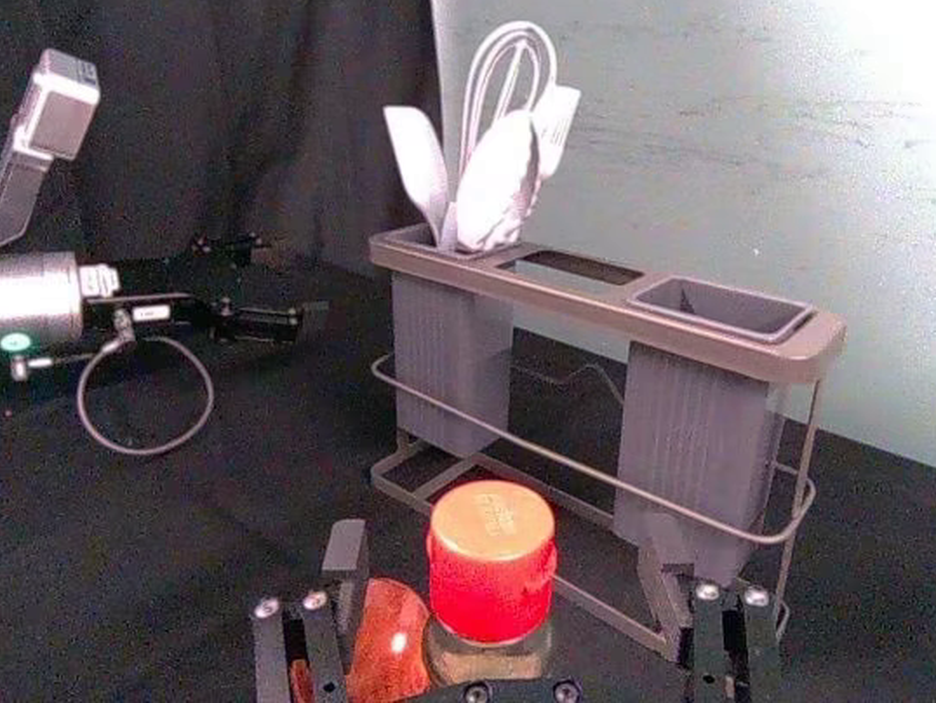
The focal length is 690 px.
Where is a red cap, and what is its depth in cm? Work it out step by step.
Location: (489, 542)
Opposite edges: (487, 483), (497, 641)
Span in the image = √((497 - 487)² + (641 - 483)²) = 158 px
Actual span ≈ 3.6 cm
Depth = focal length × actual span / span in the image = 690 × 3.6 / 158 = 15.7 cm
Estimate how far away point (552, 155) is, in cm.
35.7
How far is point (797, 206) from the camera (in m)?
0.783
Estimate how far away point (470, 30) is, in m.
1.023
